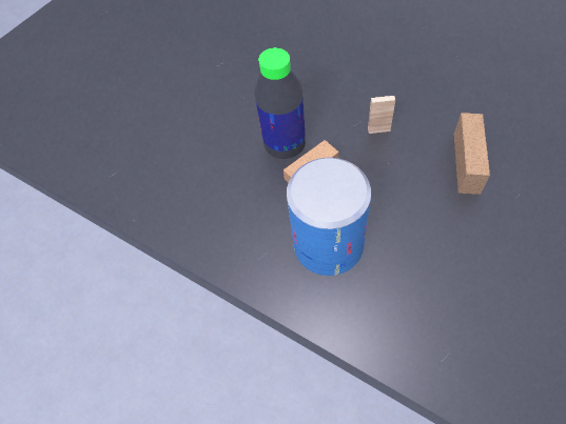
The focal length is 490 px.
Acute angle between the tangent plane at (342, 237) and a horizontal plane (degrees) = 90
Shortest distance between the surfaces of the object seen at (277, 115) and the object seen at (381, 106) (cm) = 7.7
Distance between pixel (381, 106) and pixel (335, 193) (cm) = 17.7
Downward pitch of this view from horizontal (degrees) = 59
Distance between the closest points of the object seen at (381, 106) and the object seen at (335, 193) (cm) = 12.1
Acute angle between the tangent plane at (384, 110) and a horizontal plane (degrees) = 90
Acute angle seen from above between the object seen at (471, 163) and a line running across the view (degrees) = 83
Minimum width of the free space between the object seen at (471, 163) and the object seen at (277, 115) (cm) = 17.9
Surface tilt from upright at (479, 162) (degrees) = 90
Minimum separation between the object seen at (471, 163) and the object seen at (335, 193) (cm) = 12.3
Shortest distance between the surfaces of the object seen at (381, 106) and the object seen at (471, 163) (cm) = 7.7
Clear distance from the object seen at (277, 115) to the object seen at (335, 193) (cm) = 8.6
